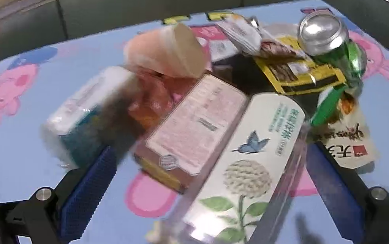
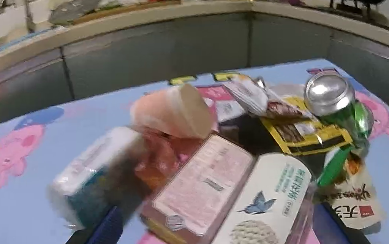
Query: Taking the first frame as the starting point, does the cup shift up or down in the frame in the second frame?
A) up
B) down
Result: B
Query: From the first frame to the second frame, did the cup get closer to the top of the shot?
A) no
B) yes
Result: A
